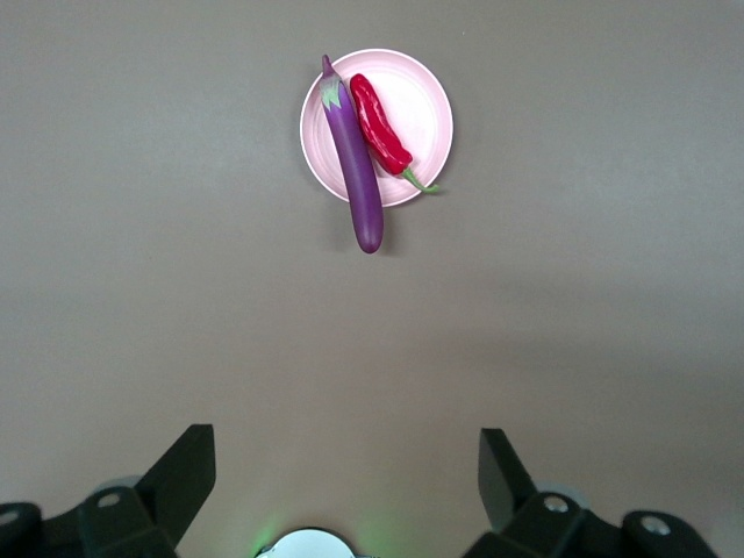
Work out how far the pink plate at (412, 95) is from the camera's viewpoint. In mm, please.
589 mm

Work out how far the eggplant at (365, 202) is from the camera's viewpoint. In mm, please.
558 mm

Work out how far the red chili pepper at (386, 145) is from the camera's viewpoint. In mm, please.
576 mm

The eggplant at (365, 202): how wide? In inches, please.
1.5 in

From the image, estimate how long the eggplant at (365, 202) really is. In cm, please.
24.7 cm

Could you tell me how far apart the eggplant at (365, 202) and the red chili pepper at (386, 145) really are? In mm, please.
83 mm

